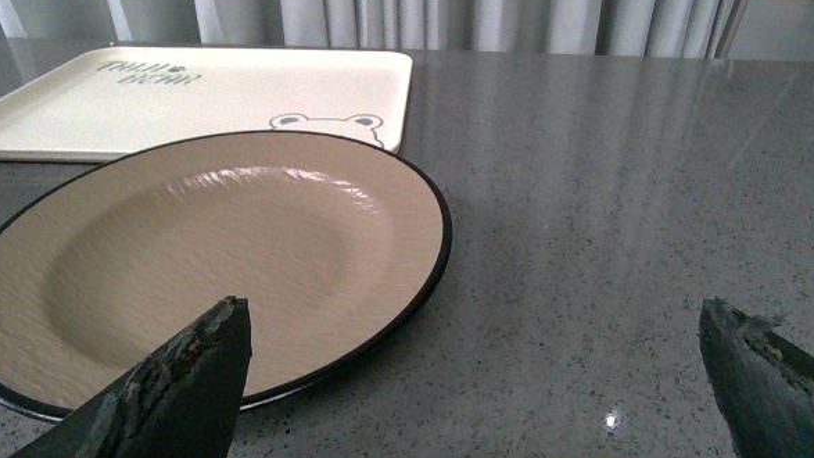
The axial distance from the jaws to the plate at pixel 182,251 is 172 mm.
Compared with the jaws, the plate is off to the left.
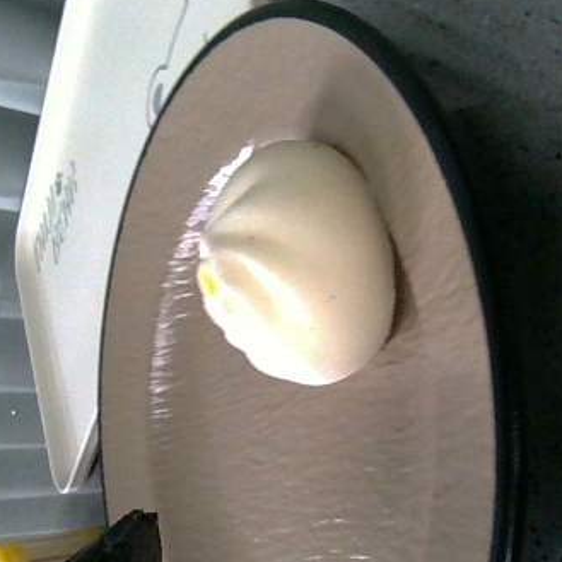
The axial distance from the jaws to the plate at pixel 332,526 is 77 mm.
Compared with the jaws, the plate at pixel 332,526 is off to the left.
